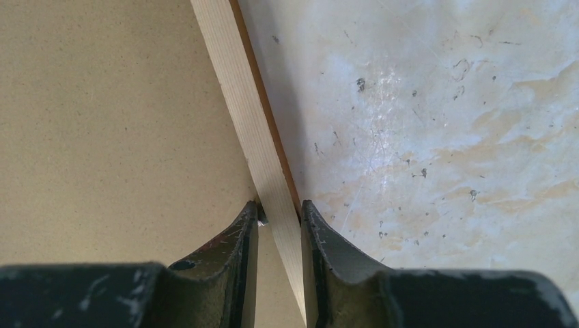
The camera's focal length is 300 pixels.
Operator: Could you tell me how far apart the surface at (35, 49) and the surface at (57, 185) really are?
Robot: The distance is about 7.1 cm.
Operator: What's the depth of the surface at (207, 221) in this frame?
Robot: Approximately 16.6 cm.
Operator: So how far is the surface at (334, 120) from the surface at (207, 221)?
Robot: Estimated: 8.9 cm.
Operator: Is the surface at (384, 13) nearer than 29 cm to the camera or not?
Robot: Yes.
